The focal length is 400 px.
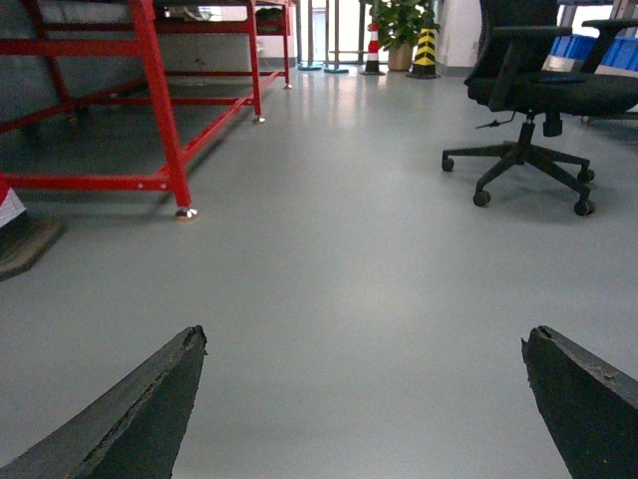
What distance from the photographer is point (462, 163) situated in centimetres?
194.9

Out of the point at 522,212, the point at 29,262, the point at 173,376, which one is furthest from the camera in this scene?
the point at 522,212

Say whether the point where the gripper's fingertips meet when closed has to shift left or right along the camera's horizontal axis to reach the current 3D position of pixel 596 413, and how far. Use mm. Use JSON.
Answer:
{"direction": "right", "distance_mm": 44}

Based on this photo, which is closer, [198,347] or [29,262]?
[198,347]

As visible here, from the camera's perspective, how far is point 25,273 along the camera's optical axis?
1.119 m

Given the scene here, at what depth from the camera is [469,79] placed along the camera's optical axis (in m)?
1.552

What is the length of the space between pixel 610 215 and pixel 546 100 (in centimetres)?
52.5

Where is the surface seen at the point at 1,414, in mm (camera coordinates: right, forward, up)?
(-599, 732, -310)

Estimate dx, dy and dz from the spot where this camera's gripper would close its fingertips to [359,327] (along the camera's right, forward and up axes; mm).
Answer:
(71, 839, -168)

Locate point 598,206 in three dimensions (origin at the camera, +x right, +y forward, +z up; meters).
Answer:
(1.062, 1.533, 0.160)

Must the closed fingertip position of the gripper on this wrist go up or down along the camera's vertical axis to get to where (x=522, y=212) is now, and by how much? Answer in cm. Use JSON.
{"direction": "up", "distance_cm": 15.5}

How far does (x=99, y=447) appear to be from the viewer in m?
0.062

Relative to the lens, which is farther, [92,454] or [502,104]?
[502,104]

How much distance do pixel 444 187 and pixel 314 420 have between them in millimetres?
1227

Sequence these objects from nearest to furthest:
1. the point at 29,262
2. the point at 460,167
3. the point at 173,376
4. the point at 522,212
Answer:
the point at 173,376 < the point at 29,262 < the point at 522,212 < the point at 460,167

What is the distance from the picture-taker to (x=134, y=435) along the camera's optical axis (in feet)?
0.229

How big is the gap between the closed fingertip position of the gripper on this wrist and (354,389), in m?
0.740

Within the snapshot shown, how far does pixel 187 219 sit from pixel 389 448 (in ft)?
3.412

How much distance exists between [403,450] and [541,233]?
0.982 metres

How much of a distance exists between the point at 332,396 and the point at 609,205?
141.5 cm

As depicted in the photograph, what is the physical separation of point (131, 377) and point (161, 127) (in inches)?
52.23

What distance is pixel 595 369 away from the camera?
0.269 feet

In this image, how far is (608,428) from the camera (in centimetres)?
7.4

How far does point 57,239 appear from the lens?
4.229 ft

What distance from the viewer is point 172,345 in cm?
8.9

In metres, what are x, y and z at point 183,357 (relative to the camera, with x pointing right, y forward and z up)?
(-0.031, 0.086, -0.024)

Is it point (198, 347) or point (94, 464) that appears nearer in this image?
point (94, 464)
